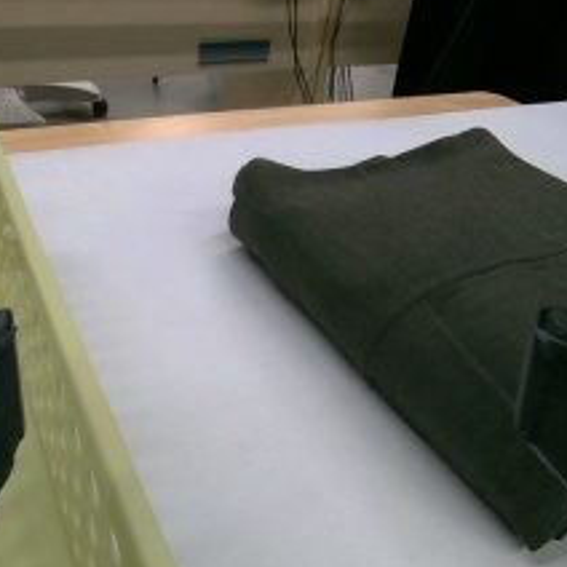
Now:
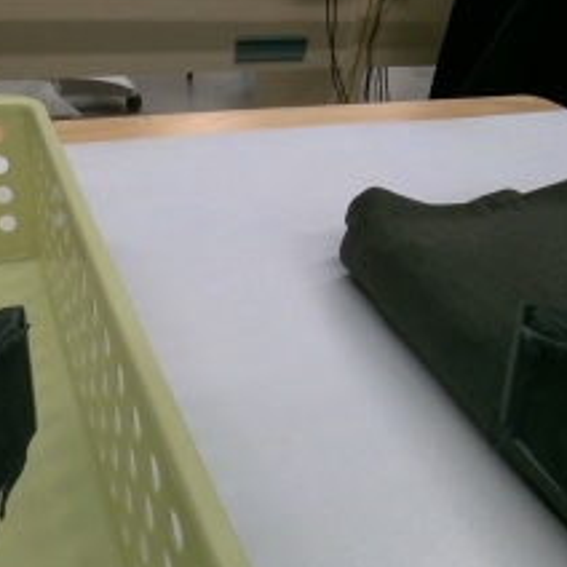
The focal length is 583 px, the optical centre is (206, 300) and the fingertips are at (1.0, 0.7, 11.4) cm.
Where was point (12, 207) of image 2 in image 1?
out of view
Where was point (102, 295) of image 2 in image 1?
[43, 308]
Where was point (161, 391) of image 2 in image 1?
[98, 405]
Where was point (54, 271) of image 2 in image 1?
[4, 283]
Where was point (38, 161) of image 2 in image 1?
out of view
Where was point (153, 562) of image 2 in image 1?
out of view
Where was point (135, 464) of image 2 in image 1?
[78, 480]
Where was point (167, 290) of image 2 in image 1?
[122, 297]
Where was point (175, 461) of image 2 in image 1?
[111, 477]
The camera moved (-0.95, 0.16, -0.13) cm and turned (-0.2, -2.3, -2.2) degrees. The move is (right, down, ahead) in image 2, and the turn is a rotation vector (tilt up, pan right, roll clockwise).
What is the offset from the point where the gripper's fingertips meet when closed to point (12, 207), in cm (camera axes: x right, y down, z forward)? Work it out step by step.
Match in image 1: out of view, so can't triangulate
Estimated depth: about 28.7 cm
Right of the camera = (x - centre x) * depth / focal length = (12 - 206) * 28.7 / 583 = -9.6 cm
Down from the camera = (y - centre y) * depth / focal length = (207 - 300) * 28.7 / 583 = -4.6 cm
Offset = (right, down, depth) - fingertips = (-9.6, -4.6, 28.7) - (1.0, 0.7, 11.4) = (-10.6, -5.3, 17.3) cm
Between the fingers? no
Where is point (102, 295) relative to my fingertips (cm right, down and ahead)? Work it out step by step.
Match in image 1: (43, 308)
Lens distortion: small
With the camera's turn undone = (43, 308) rotated by (0.2, 2.3, 2.2) degrees = (68, 300)
Parallax in x = 68 - 102 = -34 px
Pixels from centre = 68 - 206 = -138 px
Depth = (focal length * move right - pixels from centre * move ahead) / parallax = (583 * (-0.95) - (-138) * (-0.13)) / (-34) = (-553.85 - 17.94) / (-34) = -571.79 / (-34) = 16.8 cm
Right of the camera = (x - centre x) * depth / focal length = (102 - 206) * 16.8 / 583 = -3.0 cm
Down from the camera = (y - centre y) * depth / focal length = (295 - 300) * 16.8 / 583 = -0.1 cm
Offset = (right, down, depth) - fingertips = (-3.0, -0.1, 16.8) - (1.0, 0.7, 11.4) = (-4.0, -0.8, 5.4) cm
Between the fingers? no
